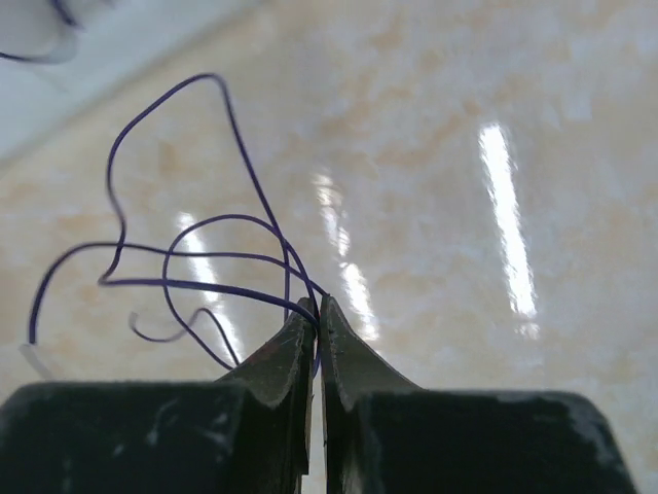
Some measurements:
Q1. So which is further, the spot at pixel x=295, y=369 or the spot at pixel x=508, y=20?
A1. spot at pixel x=508, y=20

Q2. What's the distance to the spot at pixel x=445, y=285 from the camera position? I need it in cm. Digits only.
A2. 22.6

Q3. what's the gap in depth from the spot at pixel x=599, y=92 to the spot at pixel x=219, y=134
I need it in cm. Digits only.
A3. 3.6

